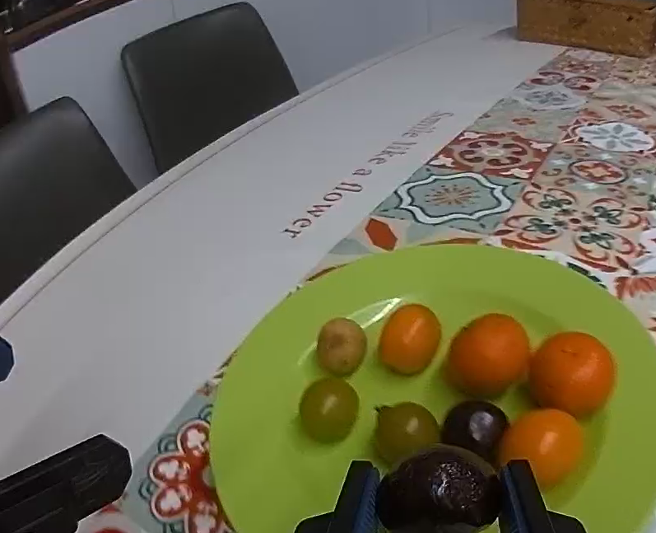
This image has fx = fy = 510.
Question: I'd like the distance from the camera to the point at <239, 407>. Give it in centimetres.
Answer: 23.7 cm

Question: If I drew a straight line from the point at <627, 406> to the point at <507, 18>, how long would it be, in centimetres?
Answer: 183.1 cm

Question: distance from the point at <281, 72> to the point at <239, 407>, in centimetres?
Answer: 103.6 cm

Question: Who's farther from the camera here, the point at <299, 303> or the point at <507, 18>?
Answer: the point at <507, 18>

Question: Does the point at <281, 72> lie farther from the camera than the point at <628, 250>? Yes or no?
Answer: yes

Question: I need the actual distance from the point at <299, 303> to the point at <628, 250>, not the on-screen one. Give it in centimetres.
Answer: 21.6 cm

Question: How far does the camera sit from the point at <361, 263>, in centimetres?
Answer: 30.2 cm

